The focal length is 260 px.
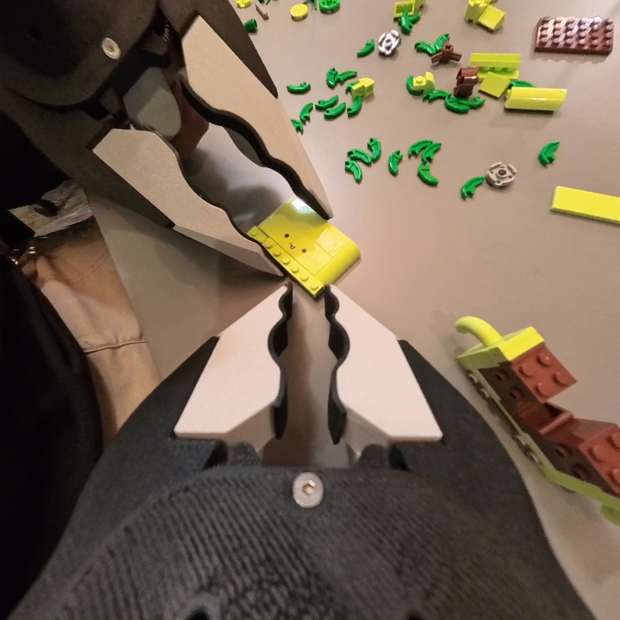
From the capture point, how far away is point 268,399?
0.072 m

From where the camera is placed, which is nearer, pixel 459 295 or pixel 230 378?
pixel 230 378

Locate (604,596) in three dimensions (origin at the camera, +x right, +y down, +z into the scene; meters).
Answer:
(0.120, 0.117, 0.106)

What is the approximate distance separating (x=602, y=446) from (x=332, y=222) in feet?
0.525

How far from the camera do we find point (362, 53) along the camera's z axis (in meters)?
0.213

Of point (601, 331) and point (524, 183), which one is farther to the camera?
point (524, 183)

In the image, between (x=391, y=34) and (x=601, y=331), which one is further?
(x=391, y=34)

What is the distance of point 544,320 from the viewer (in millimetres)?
141

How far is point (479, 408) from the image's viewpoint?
13.2 cm

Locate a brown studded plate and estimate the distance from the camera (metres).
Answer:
(587, 35), 0.190 metres

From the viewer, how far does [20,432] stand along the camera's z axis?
0.464 feet

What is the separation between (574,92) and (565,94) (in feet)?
0.073

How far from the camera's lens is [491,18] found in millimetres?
203

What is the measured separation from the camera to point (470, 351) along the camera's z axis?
13.3 centimetres

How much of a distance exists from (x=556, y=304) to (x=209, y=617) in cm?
18.8

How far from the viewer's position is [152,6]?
0.101 meters

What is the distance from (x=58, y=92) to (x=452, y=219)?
199mm

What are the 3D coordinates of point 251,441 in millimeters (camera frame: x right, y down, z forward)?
(-15, 35, 68)
